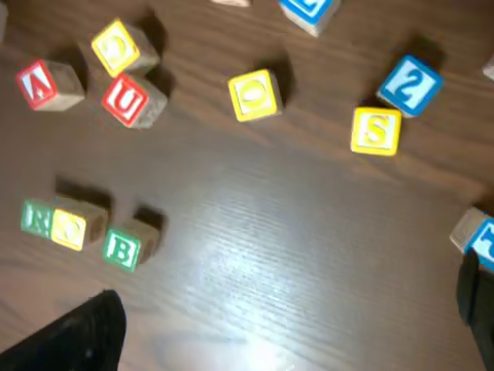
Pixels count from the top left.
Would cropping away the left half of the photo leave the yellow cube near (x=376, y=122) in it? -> Yes
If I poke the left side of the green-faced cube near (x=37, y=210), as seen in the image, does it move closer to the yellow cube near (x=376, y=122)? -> Yes
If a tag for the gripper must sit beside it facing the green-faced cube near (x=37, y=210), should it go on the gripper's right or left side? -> Left
